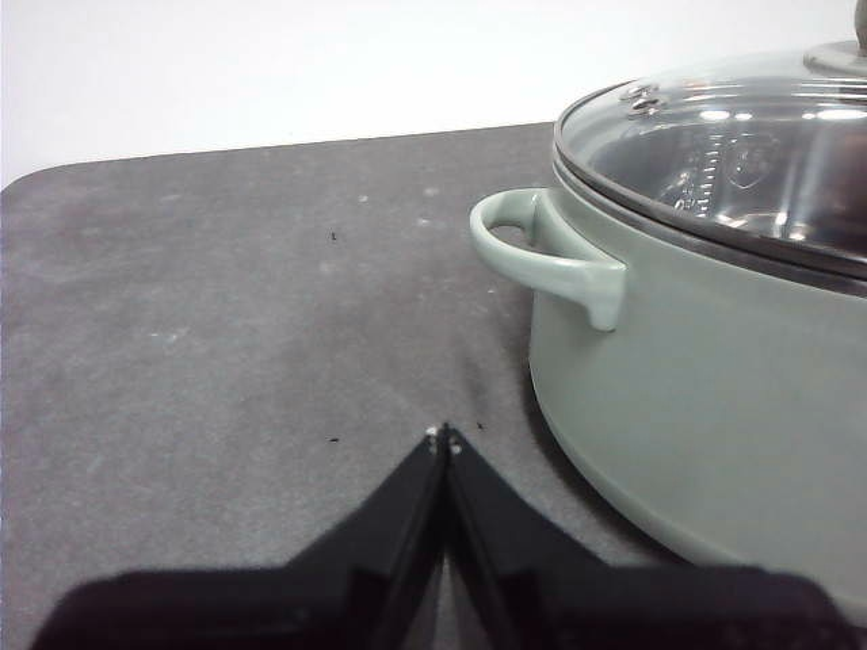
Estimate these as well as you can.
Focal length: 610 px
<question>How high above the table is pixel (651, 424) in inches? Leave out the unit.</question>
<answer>2.9</answer>
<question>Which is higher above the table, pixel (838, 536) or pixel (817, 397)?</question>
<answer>pixel (817, 397)</answer>
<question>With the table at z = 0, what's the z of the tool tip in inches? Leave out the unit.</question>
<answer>4.7</answer>
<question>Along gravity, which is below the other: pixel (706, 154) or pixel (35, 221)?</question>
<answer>pixel (35, 221)</answer>
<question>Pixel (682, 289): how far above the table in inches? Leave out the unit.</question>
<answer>4.9</answer>
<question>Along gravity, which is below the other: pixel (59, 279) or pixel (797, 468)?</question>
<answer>pixel (59, 279)</answer>
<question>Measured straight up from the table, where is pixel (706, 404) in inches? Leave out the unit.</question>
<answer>3.6</answer>
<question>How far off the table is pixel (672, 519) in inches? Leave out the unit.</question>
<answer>1.5</answer>
